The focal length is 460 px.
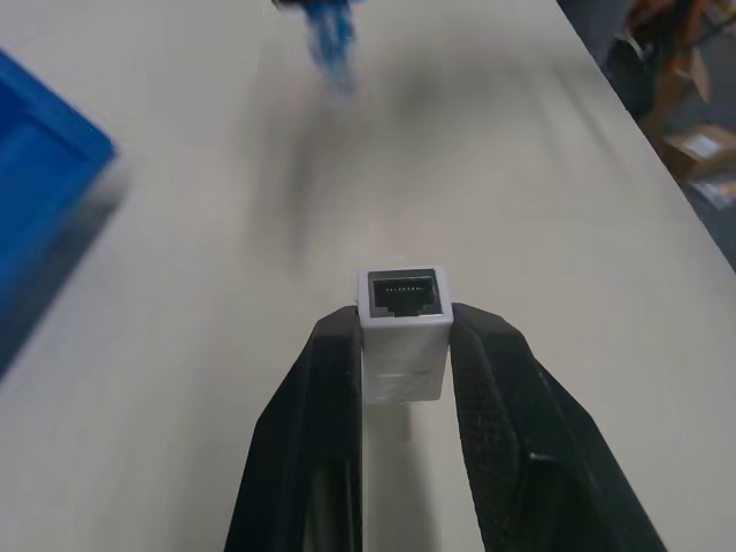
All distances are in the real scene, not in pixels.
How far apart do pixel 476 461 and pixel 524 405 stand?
0.060 feet

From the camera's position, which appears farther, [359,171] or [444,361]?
[359,171]

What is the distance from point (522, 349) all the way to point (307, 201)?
0.146 m

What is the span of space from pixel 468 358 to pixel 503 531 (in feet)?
0.091

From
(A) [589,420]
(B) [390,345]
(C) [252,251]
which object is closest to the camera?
(A) [589,420]

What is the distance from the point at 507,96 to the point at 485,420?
9.85 inches

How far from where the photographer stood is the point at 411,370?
104 millimetres

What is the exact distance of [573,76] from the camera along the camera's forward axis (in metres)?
0.299

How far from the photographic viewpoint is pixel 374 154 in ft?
0.746

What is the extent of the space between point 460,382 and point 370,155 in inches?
6.38

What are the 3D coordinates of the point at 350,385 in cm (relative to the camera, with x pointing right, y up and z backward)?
(-0.3, -1.7, -7.0)

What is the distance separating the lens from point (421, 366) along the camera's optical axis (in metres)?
0.102

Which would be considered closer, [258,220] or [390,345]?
[390,345]

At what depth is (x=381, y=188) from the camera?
211 mm

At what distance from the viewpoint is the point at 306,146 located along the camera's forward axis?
9.02 inches

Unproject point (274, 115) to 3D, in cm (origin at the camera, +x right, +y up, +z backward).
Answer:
(-5.1, 8.8, -24.5)

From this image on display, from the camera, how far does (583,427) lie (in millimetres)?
63

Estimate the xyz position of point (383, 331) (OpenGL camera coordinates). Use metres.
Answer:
(0.003, -0.011, -0.093)

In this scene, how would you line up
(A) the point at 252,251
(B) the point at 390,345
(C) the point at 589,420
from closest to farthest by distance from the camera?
(C) the point at 589,420 < (B) the point at 390,345 < (A) the point at 252,251

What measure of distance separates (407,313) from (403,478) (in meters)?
0.058

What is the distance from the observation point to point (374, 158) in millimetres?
225

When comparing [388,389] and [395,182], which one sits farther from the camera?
[395,182]

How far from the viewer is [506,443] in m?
0.063
